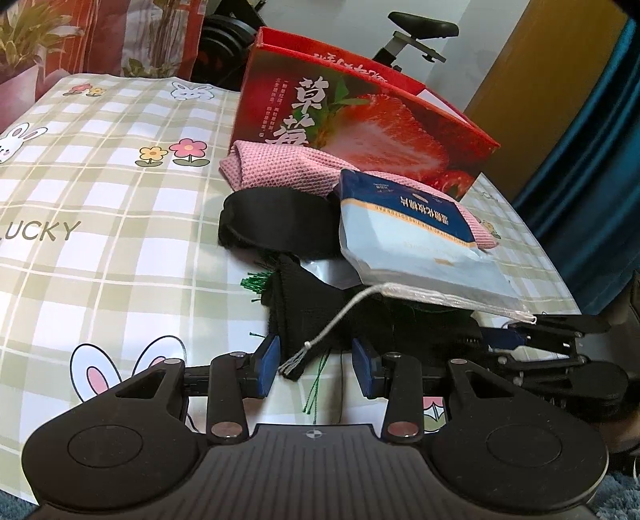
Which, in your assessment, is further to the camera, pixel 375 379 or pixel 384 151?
pixel 384 151

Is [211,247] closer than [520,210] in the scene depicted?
Yes

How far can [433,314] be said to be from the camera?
0.694 feet

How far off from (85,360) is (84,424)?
0.114m

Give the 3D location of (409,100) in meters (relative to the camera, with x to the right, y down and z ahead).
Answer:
(0.093, -0.171, 0.255)

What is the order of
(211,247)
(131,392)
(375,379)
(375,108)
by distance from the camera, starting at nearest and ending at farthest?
1. (131,392)
2. (375,379)
3. (211,247)
4. (375,108)

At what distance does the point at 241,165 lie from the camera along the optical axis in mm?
250

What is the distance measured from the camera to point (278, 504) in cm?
3.9

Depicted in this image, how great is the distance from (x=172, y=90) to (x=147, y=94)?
46mm

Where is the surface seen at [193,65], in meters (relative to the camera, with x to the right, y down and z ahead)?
(-0.425, -0.707, 0.787)

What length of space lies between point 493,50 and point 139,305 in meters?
1.103

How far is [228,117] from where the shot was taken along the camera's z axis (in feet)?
1.182

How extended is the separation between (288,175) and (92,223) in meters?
0.176

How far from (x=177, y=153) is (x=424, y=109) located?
0.262 meters

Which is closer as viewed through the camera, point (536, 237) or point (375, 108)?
point (375, 108)

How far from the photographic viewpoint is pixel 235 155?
26.4 cm

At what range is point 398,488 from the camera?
43 mm

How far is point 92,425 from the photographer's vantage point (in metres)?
0.049

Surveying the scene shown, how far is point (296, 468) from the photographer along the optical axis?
4.9 cm

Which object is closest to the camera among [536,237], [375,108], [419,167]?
[375,108]

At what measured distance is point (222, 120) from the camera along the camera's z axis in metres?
0.349

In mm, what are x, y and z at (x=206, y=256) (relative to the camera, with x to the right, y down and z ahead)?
(-81, -11, 208)

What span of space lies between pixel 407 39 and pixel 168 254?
1.061 metres
